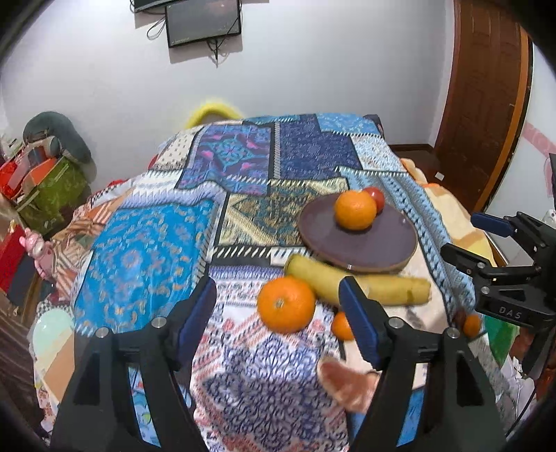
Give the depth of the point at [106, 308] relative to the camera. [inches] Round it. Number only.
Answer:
8
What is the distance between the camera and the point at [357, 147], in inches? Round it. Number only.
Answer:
20
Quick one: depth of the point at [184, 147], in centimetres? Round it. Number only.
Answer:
46
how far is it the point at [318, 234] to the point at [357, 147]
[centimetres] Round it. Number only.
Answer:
32
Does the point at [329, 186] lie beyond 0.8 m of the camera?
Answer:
no
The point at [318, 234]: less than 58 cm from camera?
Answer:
yes
